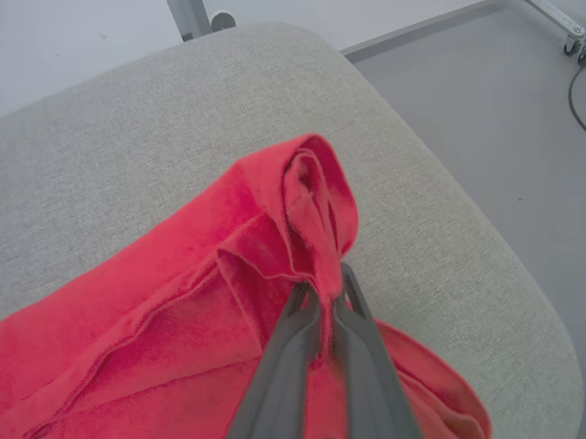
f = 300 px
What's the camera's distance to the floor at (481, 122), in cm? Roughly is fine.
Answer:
around 65 centimeters
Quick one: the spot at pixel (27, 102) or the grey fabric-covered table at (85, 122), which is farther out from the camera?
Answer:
the spot at pixel (27, 102)
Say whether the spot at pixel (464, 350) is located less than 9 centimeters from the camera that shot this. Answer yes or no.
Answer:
no
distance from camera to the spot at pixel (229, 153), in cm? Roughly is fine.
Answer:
around 26 centimeters
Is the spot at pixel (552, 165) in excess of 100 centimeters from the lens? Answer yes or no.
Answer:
no
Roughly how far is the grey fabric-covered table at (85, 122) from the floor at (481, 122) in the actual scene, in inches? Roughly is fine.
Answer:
around 29 inches
